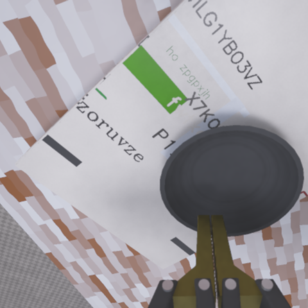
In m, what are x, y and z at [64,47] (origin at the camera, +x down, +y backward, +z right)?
(-0.066, -0.174, -0.055)

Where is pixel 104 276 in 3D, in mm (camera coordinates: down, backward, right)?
(137, -306, -54)

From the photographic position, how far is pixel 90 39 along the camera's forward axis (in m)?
0.169

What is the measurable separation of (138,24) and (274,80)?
8.6 centimetres

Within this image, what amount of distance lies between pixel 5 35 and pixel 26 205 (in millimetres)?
146

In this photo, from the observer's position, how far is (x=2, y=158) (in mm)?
229

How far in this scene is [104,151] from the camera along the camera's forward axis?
0.567 ft

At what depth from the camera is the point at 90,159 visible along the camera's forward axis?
0.582ft

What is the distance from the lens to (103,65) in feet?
0.580

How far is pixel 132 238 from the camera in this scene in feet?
0.706

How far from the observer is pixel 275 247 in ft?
0.827

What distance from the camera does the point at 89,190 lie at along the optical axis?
0.630 ft

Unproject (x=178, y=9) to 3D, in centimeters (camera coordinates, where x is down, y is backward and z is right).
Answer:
(-6.8, -12.4, 1.2)

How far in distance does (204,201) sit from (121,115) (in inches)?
3.14

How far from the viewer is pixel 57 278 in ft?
5.505
